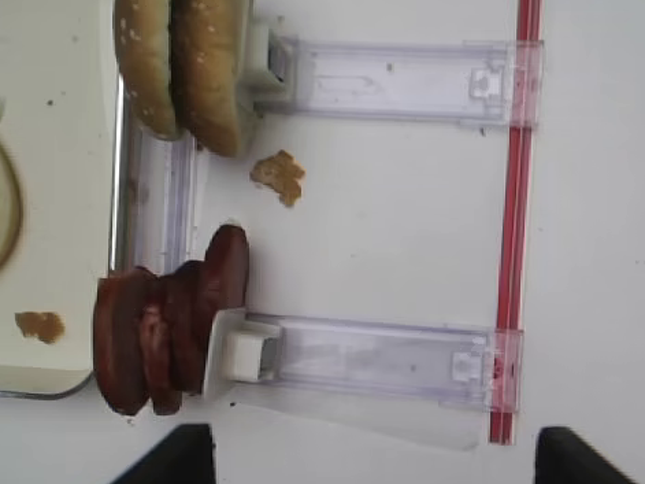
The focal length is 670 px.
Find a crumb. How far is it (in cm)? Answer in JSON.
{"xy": [280, 173], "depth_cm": 32.3}
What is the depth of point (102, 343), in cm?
25.9
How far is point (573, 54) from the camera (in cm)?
30.9
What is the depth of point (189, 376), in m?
0.279
